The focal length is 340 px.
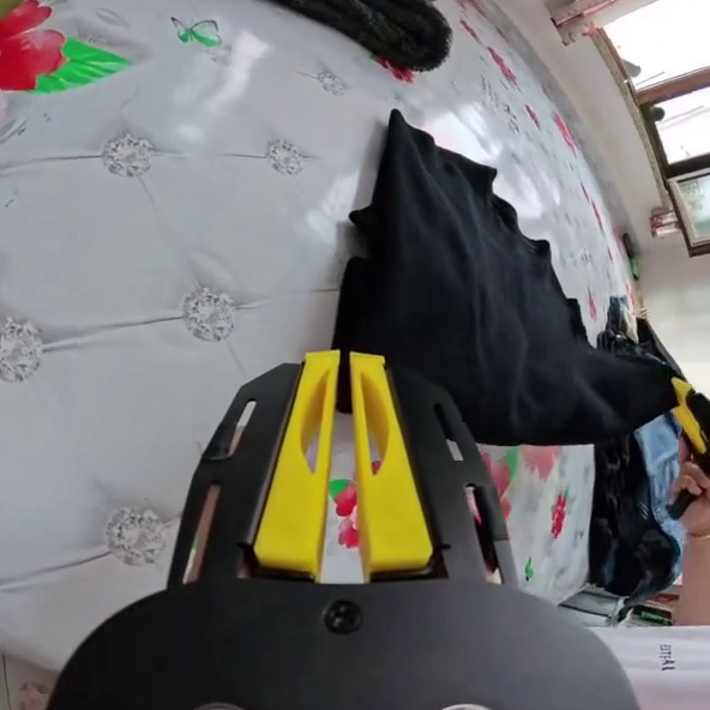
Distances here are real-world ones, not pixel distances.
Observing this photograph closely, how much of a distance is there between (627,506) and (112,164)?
197.4 cm

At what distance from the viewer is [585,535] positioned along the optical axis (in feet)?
3.042

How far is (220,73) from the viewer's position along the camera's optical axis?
0.319 metres

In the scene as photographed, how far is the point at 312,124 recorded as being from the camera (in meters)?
0.401

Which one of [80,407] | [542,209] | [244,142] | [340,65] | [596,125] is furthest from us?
[596,125]

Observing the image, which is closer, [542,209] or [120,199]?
[120,199]

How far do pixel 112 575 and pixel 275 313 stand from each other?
293mm

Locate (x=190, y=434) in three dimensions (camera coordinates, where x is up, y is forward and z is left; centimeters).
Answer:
(-7.0, 27.2, 14.6)

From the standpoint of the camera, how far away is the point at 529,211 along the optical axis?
2.835 ft

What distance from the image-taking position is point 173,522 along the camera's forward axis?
241mm

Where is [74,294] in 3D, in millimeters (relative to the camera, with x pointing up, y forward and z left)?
(51, 223, 236)

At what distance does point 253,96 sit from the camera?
0.348m

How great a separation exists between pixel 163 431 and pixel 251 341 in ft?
0.390

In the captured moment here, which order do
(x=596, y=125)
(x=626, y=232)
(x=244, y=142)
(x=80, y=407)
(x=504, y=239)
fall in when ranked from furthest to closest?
(x=626, y=232), (x=596, y=125), (x=504, y=239), (x=244, y=142), (x=80, y=407)

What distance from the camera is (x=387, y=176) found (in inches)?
17.49

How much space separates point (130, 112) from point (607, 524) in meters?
1.640

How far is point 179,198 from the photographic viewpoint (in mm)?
287

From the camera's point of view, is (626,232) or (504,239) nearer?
(504,239)

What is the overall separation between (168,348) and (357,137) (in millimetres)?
410

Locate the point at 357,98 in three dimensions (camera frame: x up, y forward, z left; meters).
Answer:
(0.429, 0.470, -0.006)

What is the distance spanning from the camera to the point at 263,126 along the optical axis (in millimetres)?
352

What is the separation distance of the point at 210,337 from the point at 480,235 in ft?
1.582
